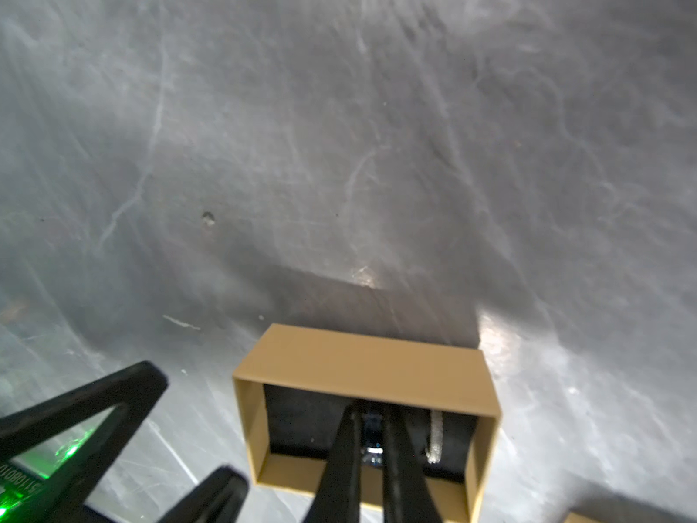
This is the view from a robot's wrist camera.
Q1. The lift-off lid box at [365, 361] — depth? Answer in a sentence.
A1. It's about 0.095 m away.

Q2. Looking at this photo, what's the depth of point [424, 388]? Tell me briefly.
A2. Roughly 0.085 m.

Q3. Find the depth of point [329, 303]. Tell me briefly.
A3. Depth: 0.110 m.

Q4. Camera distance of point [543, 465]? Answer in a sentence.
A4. The depth is 0.109 m.

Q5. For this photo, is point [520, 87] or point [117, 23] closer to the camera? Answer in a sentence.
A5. It looks like point [520, 87] is nearer.

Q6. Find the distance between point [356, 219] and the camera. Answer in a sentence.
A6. That's 0.096 m.

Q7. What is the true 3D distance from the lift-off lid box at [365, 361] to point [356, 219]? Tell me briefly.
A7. About 0.043 m apart.

